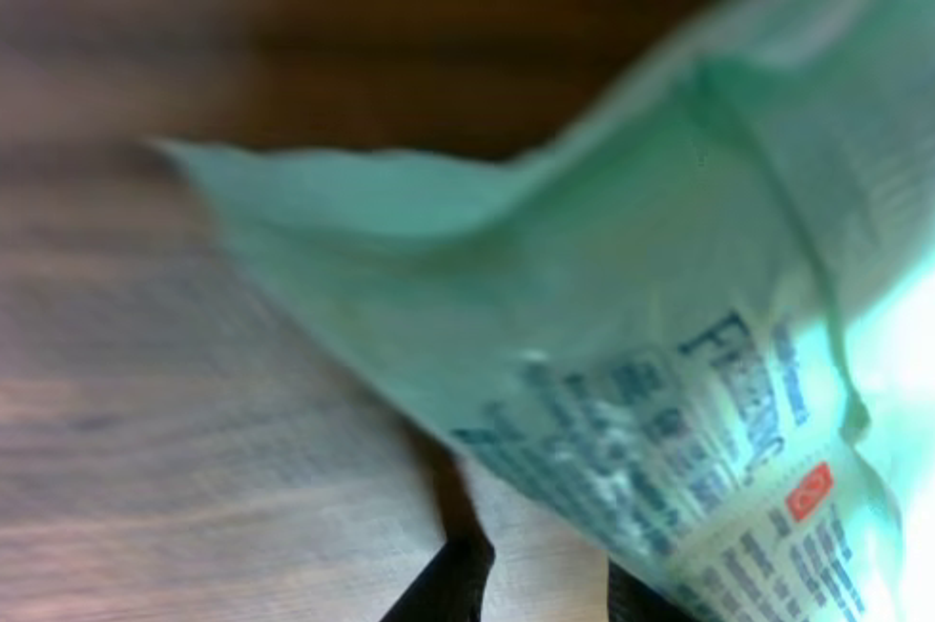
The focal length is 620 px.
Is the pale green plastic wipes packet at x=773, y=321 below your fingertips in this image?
no
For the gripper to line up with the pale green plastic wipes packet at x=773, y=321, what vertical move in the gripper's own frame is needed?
up 0.045 m
